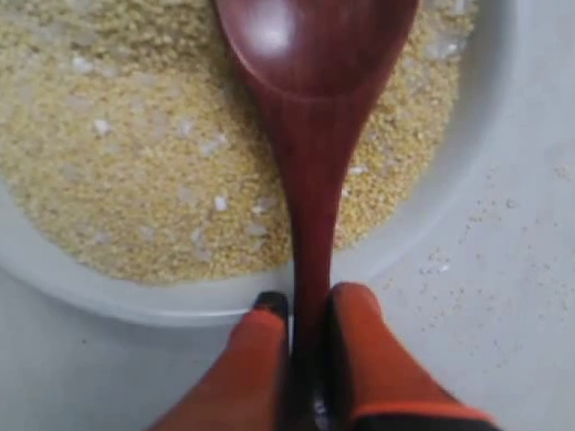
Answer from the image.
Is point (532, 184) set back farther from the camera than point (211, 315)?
yep
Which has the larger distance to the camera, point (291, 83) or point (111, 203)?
That's point (111, 203).
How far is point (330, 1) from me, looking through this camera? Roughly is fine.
About 0.10m.
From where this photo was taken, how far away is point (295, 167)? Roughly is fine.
Estimated at 0.11m.
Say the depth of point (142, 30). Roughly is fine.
I'd estimate 0.11m.
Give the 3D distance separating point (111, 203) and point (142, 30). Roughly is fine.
About 0.04m apart.
